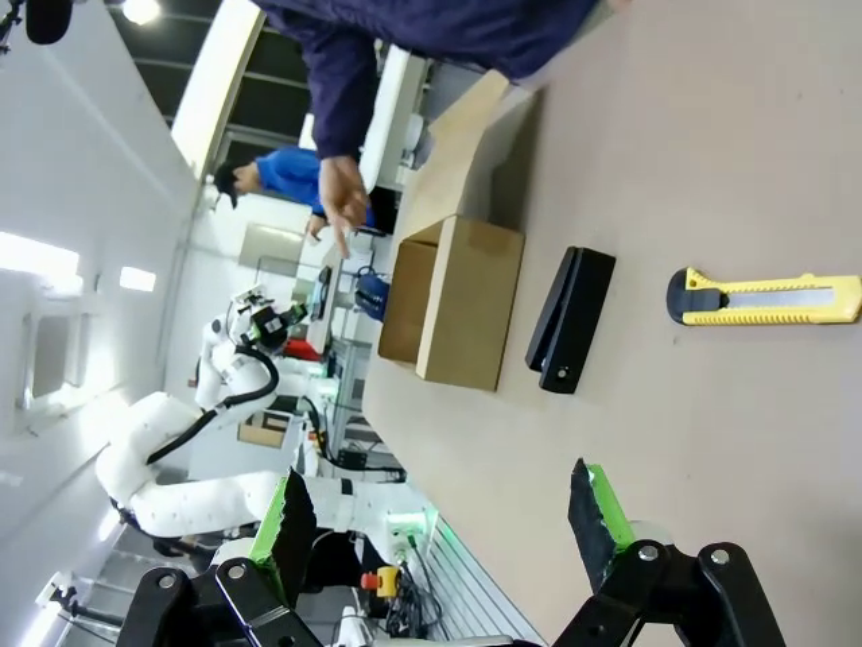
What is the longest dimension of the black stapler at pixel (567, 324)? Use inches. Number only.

4.8

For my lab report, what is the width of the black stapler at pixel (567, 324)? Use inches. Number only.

1.9

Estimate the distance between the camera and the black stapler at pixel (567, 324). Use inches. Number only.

15.3

